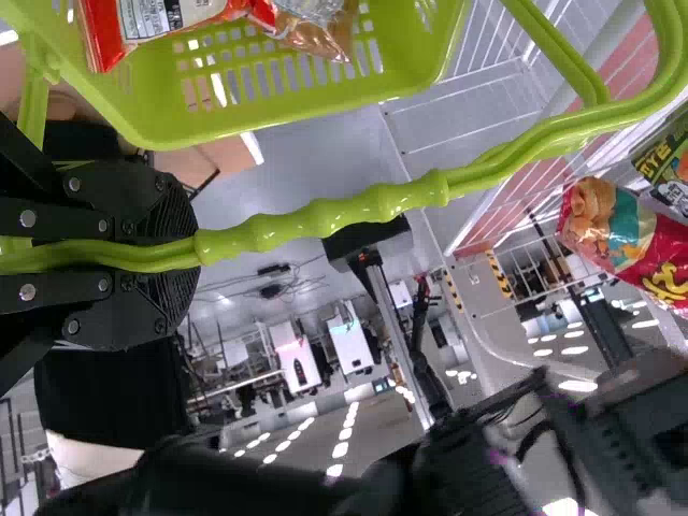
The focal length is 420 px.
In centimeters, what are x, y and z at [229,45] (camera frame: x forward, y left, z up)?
(33.5, 9.1, 16.6)

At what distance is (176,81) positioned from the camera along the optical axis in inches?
12.99

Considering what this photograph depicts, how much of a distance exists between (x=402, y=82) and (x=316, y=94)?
0.071m

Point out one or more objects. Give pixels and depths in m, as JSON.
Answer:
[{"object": "basket handle", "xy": [355, 210], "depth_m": 0.166}]

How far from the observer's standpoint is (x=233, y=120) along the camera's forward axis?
0.341m

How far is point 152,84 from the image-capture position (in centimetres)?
31.3

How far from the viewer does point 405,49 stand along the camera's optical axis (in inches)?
13.28

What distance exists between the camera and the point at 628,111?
6.33 inches

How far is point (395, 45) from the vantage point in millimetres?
342

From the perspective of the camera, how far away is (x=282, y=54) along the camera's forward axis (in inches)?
13.29

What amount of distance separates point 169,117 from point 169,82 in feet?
0.092

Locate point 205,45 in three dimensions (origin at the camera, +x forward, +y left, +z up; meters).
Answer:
(0.332, 0.109, 0.165)

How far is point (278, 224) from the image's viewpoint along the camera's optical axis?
6.54 inches

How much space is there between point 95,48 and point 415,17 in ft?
0.724
